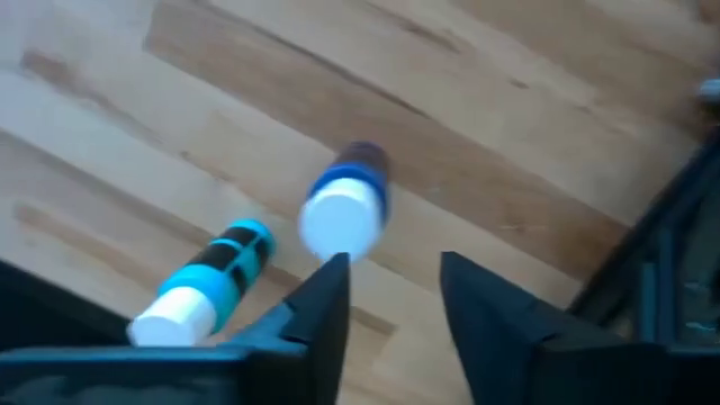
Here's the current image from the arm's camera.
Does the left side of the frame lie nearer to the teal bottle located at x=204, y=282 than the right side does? yes
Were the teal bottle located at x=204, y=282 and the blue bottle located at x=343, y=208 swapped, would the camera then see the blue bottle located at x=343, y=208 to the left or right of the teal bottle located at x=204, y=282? left
